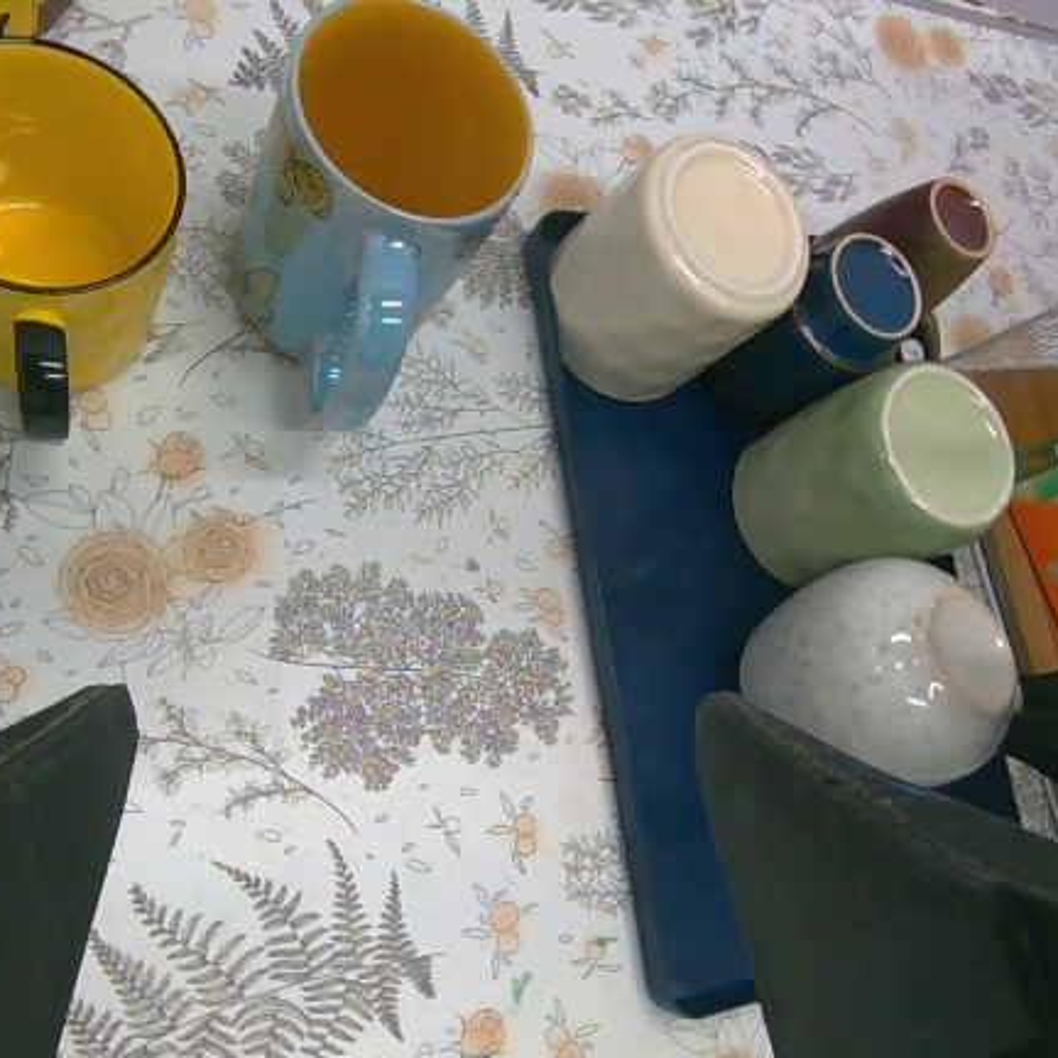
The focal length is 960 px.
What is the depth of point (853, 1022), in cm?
9.6
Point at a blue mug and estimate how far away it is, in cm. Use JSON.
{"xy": [400, 135], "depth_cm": 34.3}
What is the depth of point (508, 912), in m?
0.38
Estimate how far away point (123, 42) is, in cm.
40.3
